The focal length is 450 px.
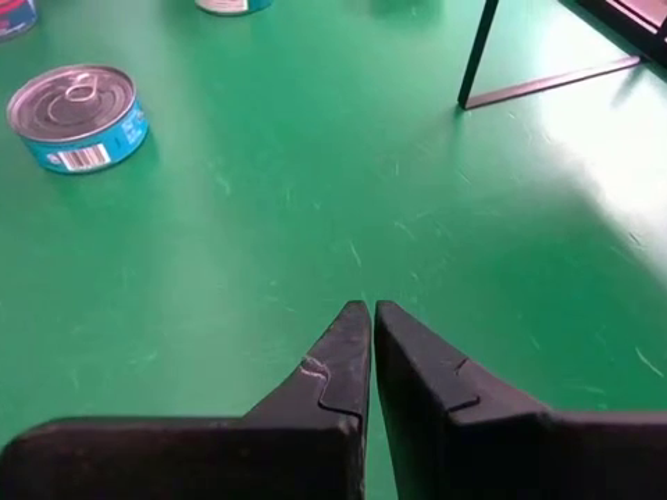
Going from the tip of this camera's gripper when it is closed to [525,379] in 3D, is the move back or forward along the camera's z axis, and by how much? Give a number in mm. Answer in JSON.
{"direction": "forward", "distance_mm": 128}

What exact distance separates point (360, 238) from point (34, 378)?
196 mm

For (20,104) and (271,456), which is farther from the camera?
(20,104)

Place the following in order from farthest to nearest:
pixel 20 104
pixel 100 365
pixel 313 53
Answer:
1. pixel 313 53
2. pixel 20 104
3. pixel 100 365

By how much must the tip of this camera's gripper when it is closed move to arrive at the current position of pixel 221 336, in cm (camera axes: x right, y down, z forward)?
(-7.3, 3.0, 14.1)

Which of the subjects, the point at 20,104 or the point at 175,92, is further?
the point at 175,92

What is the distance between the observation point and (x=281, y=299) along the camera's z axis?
10.39 inches

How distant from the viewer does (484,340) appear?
25.0cm

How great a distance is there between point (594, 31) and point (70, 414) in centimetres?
53.3

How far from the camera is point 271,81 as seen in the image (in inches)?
15.12

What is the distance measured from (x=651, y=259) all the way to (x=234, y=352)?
26.2 cm

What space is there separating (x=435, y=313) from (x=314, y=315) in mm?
69

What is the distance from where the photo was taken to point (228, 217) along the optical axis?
0.979ft

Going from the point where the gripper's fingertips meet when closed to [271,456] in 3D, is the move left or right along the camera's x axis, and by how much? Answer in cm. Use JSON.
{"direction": "left", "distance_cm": 1.6}

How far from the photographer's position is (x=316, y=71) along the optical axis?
39.3 cm

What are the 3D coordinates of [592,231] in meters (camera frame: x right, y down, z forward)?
(0.170, -0.012, 0.295)

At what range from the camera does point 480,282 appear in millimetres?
272

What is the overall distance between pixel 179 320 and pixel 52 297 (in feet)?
0.257

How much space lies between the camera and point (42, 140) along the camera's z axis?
29.4cm

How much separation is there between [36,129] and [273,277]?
189 millimetres

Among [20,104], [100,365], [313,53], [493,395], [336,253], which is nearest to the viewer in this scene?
[493,395]

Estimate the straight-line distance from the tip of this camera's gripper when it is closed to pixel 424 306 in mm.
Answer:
159

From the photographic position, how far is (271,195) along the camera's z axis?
310 mm

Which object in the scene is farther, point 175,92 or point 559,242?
point 175,92

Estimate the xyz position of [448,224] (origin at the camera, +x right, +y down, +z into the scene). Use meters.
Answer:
(0.075, -0.017, 0.298)

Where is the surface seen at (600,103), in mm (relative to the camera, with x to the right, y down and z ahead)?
(223, -122, 373)

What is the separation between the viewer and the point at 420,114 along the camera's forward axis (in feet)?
1.187
